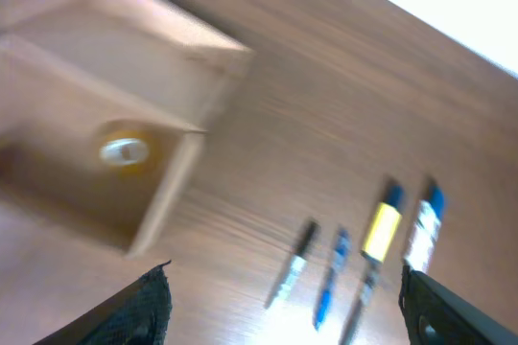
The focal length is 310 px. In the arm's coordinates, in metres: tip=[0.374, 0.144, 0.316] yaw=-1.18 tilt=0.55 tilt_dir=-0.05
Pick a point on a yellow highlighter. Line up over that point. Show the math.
Yellow highlighter: pixel (388, 217)
Going straight down, the gripper lands at: (226, 213)
Gap right in the picture: about 0.231 m
Gap up in the picture: about -0.006 m
Picture right, in the arm's axes = (cos(yaw), sin(yaw)) = (cos(-1.18), sin(-1.18)) = (0.381, -0.925)
Picture up, in the arm's axes = (-sin(yaw), cos(yaw)) = (0.925, 0.381)
Move = gap right * picture right + gap up * picture up = 0.231 * (0.381, -0.925) + (-0.006) * (0.925, 0.381) = (0.082, -0.216) m
New position = tip + move = (0.374, 0.144) + (0.082, -0.216) = (0.456, -0.072) m
Length of the move = sqrt(0.082^2 + (-0.216)^2) = 0.231 m
Lined up already (within 0.02 m)? 0.231 >= 0.02, so no
